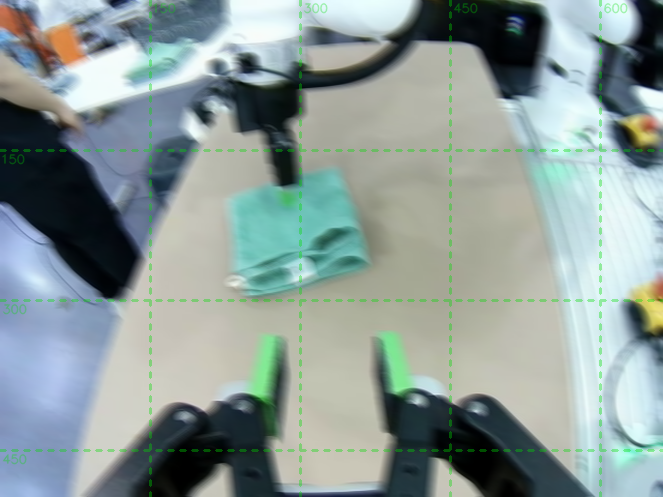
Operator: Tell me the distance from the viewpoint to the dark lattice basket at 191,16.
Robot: 98.1 cm
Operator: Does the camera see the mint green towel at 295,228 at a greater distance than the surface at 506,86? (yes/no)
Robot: no
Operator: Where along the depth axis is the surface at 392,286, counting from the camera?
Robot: 45.6 cm
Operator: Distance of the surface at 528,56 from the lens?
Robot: 216.3 cm
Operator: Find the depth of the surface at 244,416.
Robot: 9.2 cm
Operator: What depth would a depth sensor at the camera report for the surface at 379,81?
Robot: 73.5 cm
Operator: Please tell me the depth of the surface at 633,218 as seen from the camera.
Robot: 60.9 cm
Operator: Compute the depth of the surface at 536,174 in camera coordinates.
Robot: 71.1 cm
